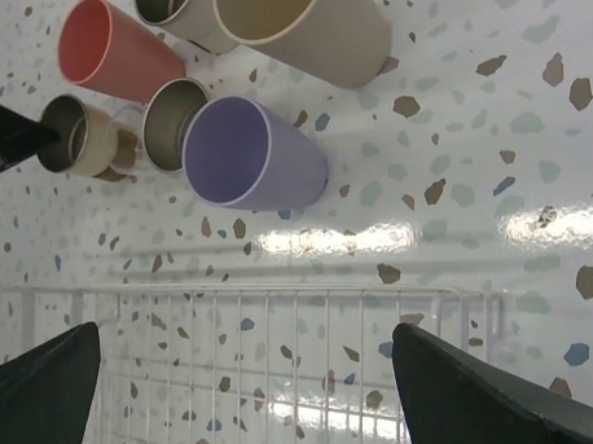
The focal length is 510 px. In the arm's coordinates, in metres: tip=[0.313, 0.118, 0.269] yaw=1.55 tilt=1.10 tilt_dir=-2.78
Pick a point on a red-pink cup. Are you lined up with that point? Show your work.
Red-pink cup: pixel (111, 56)
Spot straight below the gripper: (467, 329)
Error right in the image ≈ -0.249 m
Error up in the image ≈ 0.232 m
Image right, in the arm's axes = (cos(yaw), sin(yaw)) = (cos(1.55), sin(1.55)) = (0.021, 1.000)
Image up, in the arm's axes = (-sin(yaw), cos(yaw)) = (-1.000, 0.021)
Move = error right * image right + error up * image up = -0.249 * (0.021, 1.000) + 0.232 * (-1.000, 0.021) = (-0.237, -0.244) m
New position = tip + move = (0.313, 0.118) + (-0.237, -0.244) = (0.076, -0.126) m
Distance to move = sqrt((-0.237)^2 + (-0.244)^2) = 0.340 m
Lined up (within 0.02 m)? 0.340 >= 0.02, so no
